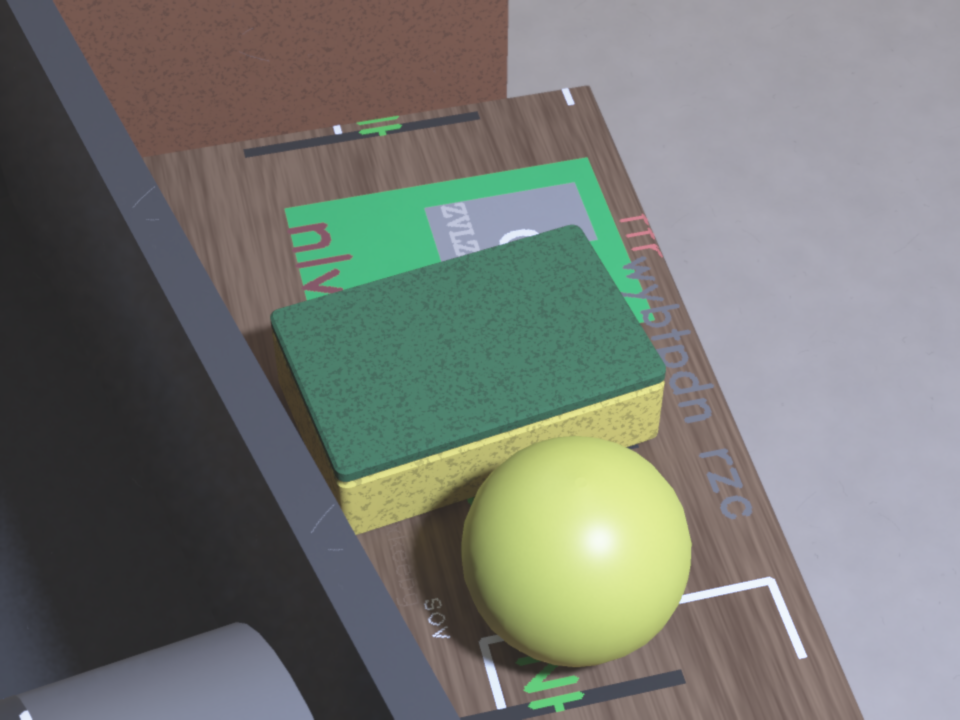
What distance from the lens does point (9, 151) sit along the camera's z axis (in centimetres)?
58.4

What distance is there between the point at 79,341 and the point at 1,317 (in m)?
0.031

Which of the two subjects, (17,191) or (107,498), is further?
(17,191)

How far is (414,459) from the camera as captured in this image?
527 millimetres

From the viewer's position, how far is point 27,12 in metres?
0.447

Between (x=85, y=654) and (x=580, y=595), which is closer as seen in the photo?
(x=580, y=595)

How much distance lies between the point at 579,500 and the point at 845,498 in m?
1.149

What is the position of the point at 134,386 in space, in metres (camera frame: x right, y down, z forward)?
(-0.100, 0.008, 0.499)

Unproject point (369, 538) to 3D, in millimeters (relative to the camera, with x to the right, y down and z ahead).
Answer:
(-35, 56, 547)

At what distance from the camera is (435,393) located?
0.539m

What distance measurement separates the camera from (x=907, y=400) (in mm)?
1653

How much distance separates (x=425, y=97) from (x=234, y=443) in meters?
0.545

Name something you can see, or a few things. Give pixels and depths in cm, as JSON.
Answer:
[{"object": "ball", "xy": [576, 551], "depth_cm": 47.1}]

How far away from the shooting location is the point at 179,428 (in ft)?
1.451

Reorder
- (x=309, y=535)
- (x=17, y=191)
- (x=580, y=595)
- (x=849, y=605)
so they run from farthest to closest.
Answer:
(x=849, y=605), (x=17, y=191), (x=580, y=595), (x=309, y=535)

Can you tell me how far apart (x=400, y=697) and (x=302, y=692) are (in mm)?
98

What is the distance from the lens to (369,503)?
53.5 cm

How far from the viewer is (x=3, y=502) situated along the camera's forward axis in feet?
1.810
